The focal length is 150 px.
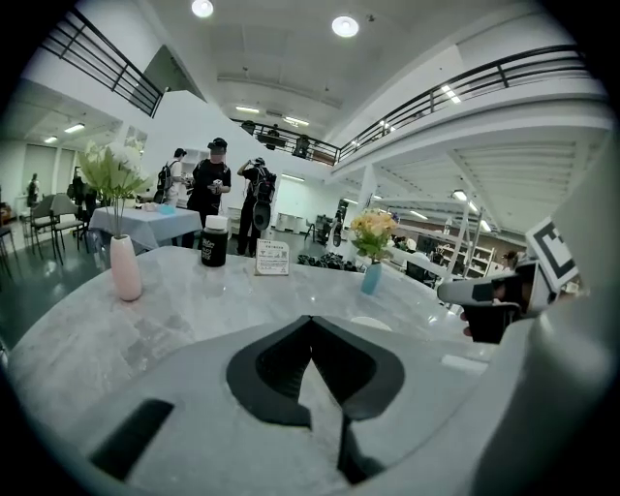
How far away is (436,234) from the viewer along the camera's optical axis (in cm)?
149.6

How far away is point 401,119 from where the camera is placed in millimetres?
2248

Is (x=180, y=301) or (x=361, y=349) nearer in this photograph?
(x=361, y=349)

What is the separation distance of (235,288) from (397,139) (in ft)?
10.254

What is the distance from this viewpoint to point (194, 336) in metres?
0.181

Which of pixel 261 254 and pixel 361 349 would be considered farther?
pixel 261 254

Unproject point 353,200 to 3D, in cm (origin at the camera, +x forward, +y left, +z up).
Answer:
(554.3, -169.6, 176.2)

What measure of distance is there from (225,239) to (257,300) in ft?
0.770

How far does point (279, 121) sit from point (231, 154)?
10.959 ft

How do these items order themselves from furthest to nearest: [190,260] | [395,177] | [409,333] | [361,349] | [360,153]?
[395,177] → [360,153] → [190,260] → [409,333] → [361,349]

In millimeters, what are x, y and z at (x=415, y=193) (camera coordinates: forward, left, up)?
(3839, -3244, 1588)

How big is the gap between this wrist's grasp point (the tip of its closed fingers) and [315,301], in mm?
303

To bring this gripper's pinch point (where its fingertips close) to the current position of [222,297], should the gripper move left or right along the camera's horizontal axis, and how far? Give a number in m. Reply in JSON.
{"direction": "left", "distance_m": 0.213}

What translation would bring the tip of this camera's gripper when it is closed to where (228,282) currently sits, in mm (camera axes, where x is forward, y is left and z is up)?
(258, 235, -52)

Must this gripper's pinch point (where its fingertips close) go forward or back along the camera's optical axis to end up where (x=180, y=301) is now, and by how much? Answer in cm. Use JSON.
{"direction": "forward", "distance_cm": 12.9}

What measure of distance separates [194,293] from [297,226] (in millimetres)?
5226

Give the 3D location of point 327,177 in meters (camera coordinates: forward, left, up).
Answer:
(4.919, -0.628, 2.373)

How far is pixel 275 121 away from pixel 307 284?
642.3 centimetres

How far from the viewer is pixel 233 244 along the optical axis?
2759mm

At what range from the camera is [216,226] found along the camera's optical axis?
40.5 cm

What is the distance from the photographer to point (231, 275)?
406 mm

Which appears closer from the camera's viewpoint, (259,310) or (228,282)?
(259,310)

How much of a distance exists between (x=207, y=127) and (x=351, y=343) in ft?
13.794

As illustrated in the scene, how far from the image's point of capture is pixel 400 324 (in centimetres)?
35.1

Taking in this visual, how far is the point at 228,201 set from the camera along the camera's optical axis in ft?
9.408

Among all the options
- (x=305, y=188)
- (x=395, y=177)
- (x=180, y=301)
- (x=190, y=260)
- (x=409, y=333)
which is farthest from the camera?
(x=305, y=188)

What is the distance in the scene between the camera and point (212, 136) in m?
2.441
